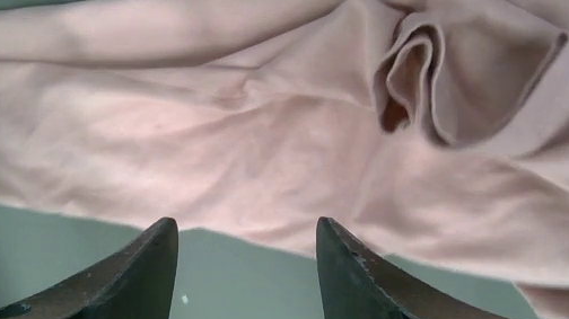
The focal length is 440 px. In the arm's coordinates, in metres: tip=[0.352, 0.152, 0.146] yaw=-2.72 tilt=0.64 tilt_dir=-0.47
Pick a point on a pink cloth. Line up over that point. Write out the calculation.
Pink cloth: pixel (429, 106)
Spot straight below the gripper: (336, 132)
Gap right in the picture ≈ 0.048 m
Gap up in the picture ≈ 0.027 m
Picture right, in the arm's axes = (cos(yaw), sin(yaw)) = (cos(-2.72), sin(-2.72)) = (-0.912, -0.409)
Picture up, in the arm's axes = (-sin(yaw), cos(yaw)) = (0.409, -0.912)
Move = gap right * picture right + gap up * picture up = 0.048 * (-0.912, -0.409) + 0.027 * (0.409, -0.912) = (-0.033, -0.044) m
Goal = tip + move = (0.352, 0.152) + (-0.033, -0.044) = (0.319, 0.108) m
Length of the move = sqrt((-0.033)^2 + (-0.044)^2) = 0.055 m
Lined up already (within 0.02 m)? 0.055 >= 0.02, so no
